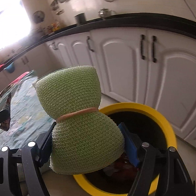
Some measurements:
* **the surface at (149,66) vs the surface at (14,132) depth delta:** 21 centimetres
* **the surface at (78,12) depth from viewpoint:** 110 centimetres
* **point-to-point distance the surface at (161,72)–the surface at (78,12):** 148 centimetres
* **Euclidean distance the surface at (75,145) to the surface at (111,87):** 77 centimetres
